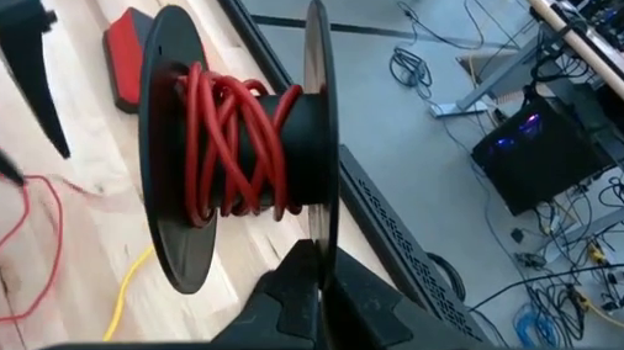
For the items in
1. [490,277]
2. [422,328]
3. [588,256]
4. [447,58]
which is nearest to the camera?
[422,328]

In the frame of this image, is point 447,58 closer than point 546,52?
No

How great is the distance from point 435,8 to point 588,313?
2648 millimetres

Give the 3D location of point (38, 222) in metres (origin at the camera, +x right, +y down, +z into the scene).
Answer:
(-0.211, 0.036, 0.290)

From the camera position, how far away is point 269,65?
1.774ft

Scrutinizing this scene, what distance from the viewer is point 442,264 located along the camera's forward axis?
1758 mm

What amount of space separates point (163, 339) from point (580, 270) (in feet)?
8.640

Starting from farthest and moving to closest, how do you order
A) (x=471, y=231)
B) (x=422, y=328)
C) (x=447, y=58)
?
(x=447, y=58), (x=471, y=231), (x=422, y=328)

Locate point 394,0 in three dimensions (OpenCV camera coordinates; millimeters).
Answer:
(651, -1403, 3314)

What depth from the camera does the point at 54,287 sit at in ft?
0.888

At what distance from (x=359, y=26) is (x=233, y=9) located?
7.522ft

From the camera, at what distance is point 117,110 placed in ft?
1.269

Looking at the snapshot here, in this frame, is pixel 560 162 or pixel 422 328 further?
pixel 560 162

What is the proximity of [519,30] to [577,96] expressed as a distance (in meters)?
2.625

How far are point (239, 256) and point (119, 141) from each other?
0.523 ft

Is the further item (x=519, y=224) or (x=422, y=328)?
(x=519, y=224)

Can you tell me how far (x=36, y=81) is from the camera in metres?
0.194

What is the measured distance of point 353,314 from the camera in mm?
72

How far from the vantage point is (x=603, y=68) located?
1870 mm

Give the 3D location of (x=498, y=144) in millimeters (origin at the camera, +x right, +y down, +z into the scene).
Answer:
(1072, -172, 2390)

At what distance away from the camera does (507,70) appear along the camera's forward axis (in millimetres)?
2531

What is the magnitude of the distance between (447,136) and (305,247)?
250.8 cm

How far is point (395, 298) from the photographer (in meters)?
0.073
